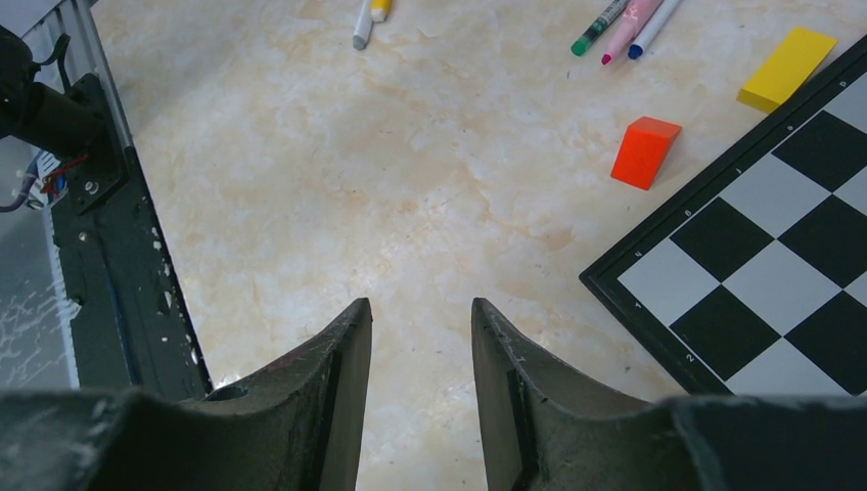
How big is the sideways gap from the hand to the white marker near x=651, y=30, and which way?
15.4cm right, more or less.
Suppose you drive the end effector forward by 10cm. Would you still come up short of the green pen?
Yep
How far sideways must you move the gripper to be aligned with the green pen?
For the green pen: 12.5cm right.
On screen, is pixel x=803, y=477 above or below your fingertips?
Pixel x=803, y=477 appears below the fingertips in the photo.
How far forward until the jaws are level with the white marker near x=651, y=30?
22.6cm.
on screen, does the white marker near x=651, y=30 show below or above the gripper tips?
The white marker near x=651, y=30 appears above the gripper tips in the picture.
